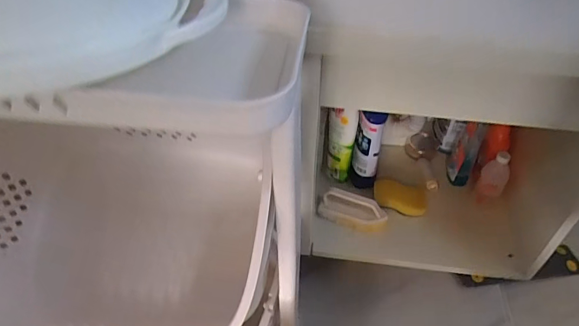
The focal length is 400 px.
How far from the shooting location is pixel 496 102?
1.593ft

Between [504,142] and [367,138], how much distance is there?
291 mm

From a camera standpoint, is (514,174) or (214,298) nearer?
(214,298)

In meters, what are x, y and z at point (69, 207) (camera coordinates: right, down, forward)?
(-0.320, 0.065, 0.594)

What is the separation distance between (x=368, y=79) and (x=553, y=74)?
21.2 centimetres

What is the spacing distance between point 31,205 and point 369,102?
0.497 m

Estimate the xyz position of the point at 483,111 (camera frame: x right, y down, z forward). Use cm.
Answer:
(25.0, -6.6, 50.0)

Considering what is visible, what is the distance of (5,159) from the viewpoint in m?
0.542

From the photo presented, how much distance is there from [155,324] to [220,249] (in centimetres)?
13.0

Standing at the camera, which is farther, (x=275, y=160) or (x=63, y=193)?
(x=63, y=193)

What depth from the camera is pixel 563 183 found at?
75.4 cm

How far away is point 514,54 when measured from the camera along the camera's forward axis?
0.435 meters

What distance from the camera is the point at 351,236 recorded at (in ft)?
2.566

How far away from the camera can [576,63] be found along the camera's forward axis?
1.448 ft

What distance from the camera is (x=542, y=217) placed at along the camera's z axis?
0.754 meters

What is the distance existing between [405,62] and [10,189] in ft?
1.768

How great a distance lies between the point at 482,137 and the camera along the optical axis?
81.9cm

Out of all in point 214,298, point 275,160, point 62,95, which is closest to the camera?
point 62,95

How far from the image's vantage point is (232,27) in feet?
1.287

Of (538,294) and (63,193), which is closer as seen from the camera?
(63,193)

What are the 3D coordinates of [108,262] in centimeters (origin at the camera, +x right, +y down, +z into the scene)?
(-25.9, 14.3, 57.7)

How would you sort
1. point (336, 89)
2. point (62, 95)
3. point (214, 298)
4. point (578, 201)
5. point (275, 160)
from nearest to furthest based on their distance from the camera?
point (62, 95), point (275, 160), point (336, 89), point (214, 298), point (578, 201)

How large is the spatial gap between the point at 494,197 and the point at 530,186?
71mm
